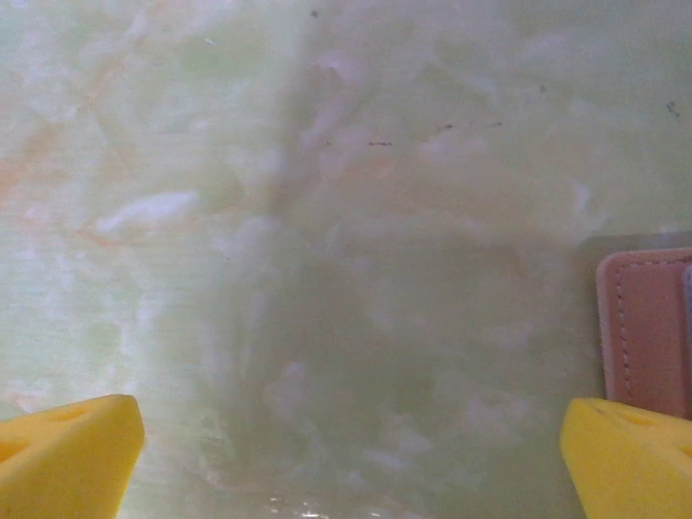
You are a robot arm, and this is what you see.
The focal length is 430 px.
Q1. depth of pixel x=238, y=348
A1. 11.0 centimeters

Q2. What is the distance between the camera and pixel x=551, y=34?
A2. 10.2 centimeters

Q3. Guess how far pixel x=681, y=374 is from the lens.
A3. 9.3 centimeters

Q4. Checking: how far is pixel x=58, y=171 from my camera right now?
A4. 12.2 centimeters

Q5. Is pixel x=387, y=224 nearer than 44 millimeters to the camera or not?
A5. no

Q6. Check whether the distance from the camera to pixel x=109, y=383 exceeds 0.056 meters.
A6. yes

